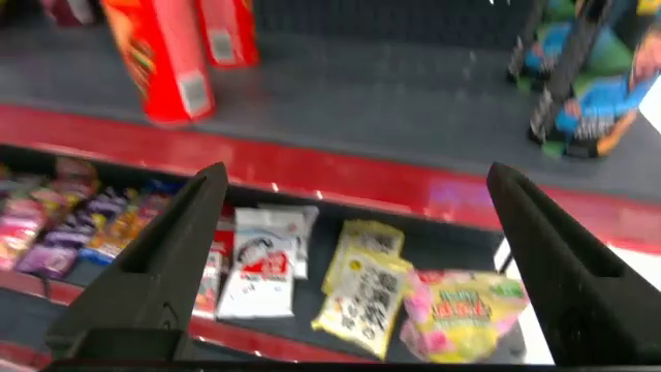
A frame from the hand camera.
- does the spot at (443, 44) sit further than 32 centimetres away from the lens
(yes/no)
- yes
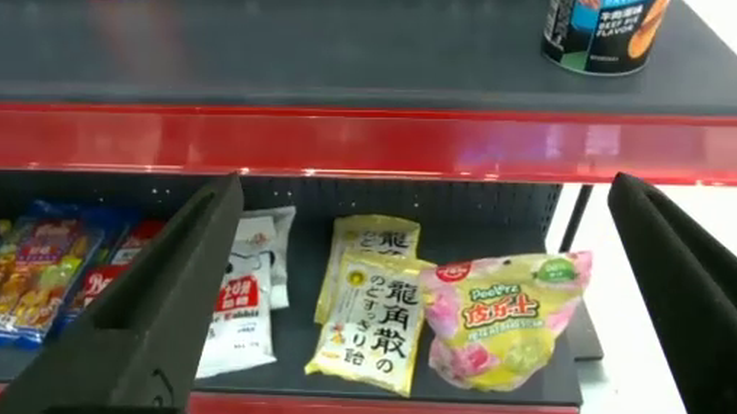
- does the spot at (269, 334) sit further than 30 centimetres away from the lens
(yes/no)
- yes
